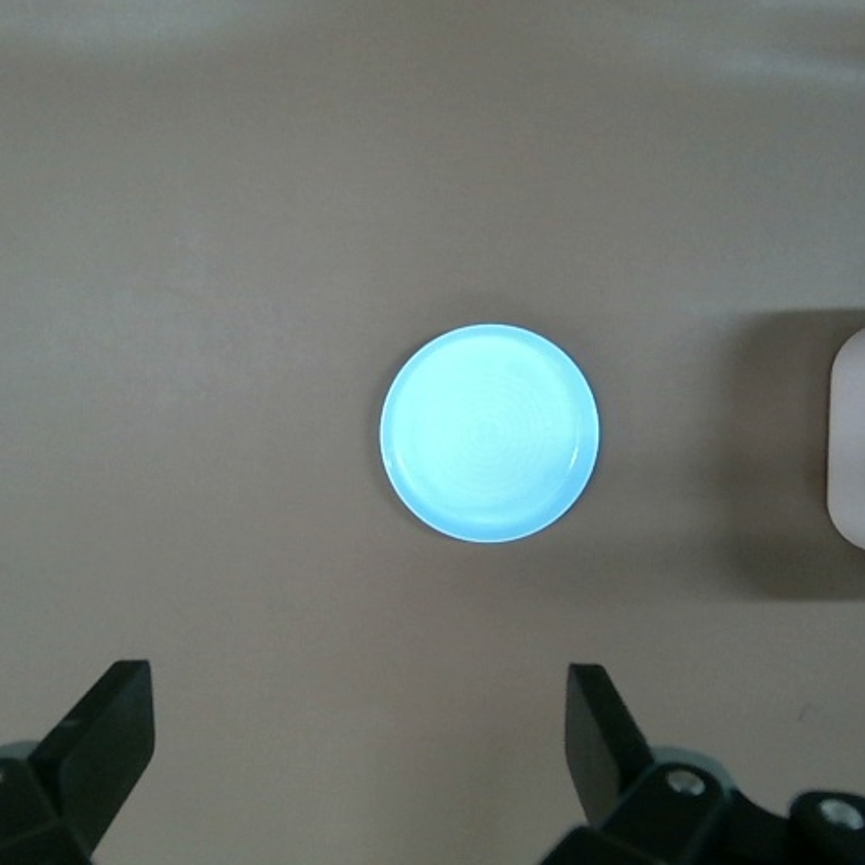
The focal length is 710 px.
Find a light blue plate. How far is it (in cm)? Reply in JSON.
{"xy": [492, 412], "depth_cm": 61.0}
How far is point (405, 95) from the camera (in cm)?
59.6
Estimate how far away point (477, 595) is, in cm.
62.5
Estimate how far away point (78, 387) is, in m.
0.609
